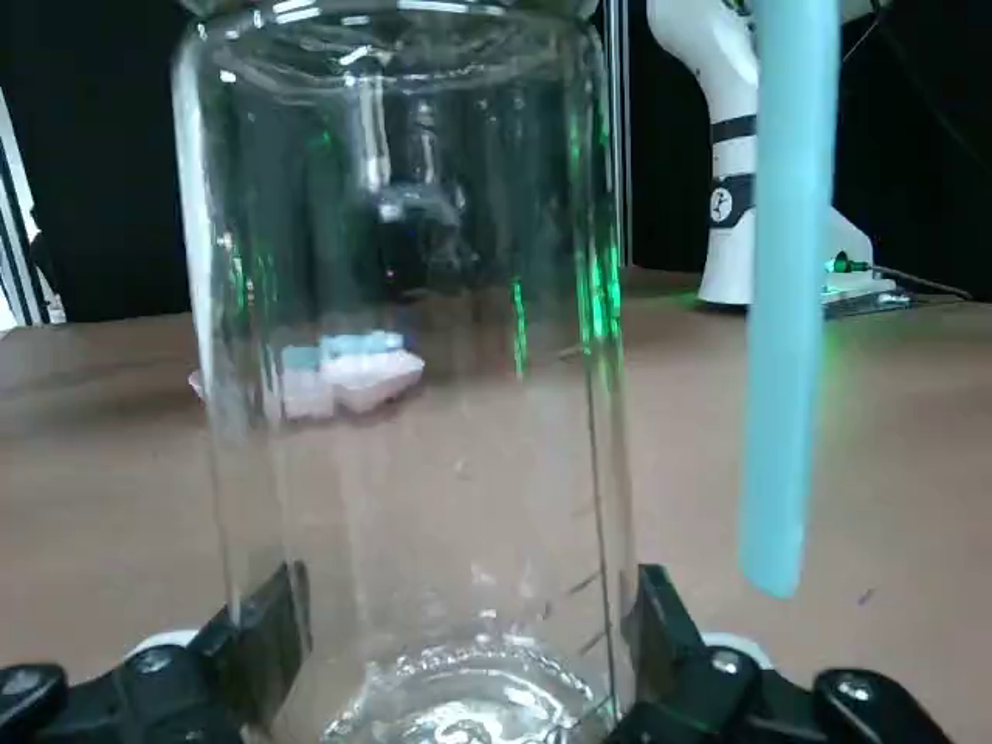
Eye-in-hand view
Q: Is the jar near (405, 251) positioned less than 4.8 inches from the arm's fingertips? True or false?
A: true
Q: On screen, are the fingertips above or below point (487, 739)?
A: above
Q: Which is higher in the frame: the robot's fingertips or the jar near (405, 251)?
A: the jar near (405, 251)
